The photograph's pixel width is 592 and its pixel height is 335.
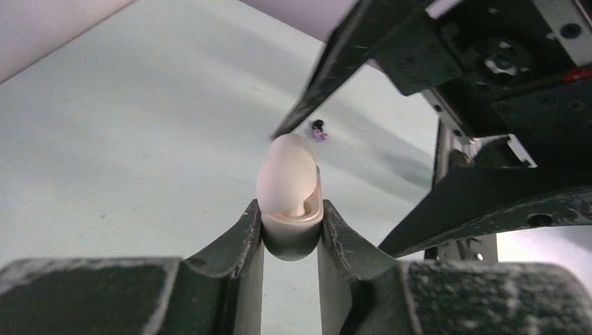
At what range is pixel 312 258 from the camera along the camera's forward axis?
43.8 centimetres

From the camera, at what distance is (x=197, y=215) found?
42.3 centimetres

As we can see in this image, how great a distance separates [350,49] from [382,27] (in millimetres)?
15

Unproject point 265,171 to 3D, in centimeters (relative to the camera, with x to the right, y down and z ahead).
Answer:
(-1.2, 0.1, 11.4)

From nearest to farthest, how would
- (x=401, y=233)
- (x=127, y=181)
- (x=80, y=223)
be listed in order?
(x=401, y=233) → (x=80, y=223) → (x=127, y=181)

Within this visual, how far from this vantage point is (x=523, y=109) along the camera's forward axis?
130 millimetres

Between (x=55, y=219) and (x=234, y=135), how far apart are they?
0.267m

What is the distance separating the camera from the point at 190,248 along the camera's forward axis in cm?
39.7

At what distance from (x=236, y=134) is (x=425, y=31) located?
41.1 centimetres

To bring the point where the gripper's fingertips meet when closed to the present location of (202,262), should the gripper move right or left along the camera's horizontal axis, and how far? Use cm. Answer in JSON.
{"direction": "left", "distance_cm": 2.2}

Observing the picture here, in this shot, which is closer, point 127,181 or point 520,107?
point 520,107

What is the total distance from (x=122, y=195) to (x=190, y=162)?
103 mm

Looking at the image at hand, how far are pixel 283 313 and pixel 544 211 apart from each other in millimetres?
333

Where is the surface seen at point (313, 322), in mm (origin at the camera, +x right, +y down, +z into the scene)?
(20, 202, 392)

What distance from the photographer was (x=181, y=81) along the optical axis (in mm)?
543

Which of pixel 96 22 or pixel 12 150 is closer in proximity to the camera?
pixel 12 150

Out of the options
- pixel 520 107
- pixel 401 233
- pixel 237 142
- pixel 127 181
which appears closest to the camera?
pixel 520 107

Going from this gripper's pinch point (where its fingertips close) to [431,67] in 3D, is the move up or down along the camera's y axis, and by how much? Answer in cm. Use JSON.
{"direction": "up", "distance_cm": 7.0}

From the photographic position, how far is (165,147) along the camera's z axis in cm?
46.3

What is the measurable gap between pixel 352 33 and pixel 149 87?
48.5 cm

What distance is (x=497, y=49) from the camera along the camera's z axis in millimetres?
132

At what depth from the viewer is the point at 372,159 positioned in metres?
0.573

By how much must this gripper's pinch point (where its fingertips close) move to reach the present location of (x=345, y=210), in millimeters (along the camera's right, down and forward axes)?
(79, 51, 347)

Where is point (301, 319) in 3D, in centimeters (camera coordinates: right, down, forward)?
(0.5, 19.8, 39.0)

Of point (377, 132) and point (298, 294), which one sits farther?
point (377, 132)

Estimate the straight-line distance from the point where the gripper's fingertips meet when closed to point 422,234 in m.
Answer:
0.070

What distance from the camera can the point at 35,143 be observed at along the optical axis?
1.349ft
